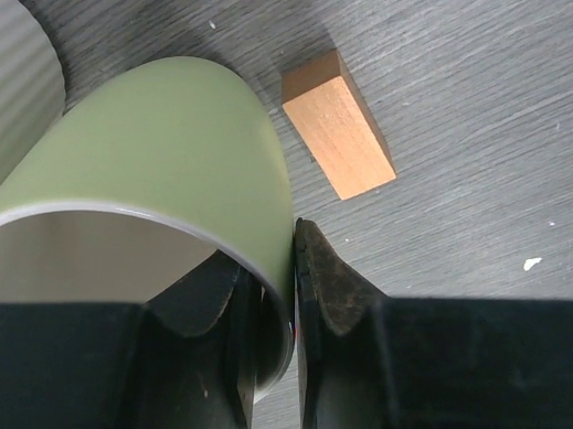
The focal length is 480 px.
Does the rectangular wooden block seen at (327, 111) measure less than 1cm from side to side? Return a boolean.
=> False
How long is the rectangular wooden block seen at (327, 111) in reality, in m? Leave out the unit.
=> 0.054
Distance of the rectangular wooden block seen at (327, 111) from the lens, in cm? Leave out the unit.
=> 17.0
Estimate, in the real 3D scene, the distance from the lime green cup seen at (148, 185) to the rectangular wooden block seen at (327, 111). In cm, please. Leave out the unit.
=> 8.8
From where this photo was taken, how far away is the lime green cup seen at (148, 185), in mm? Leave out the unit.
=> 97
